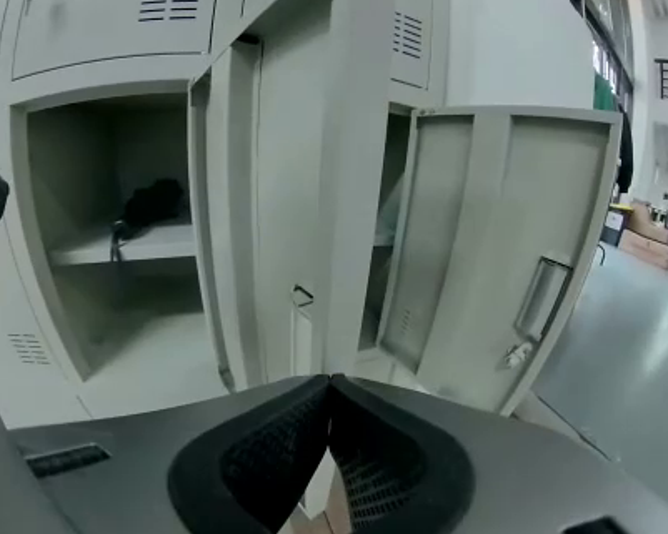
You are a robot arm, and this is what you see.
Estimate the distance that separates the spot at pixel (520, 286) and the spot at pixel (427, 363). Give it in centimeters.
Around 19.3cm.
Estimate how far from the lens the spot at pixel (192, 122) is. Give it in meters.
I'd estimate 0.220m.
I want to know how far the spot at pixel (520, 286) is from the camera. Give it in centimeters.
Looks like 25.2cm.
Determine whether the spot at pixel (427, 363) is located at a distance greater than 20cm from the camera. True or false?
true
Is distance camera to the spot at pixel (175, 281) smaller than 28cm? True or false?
false
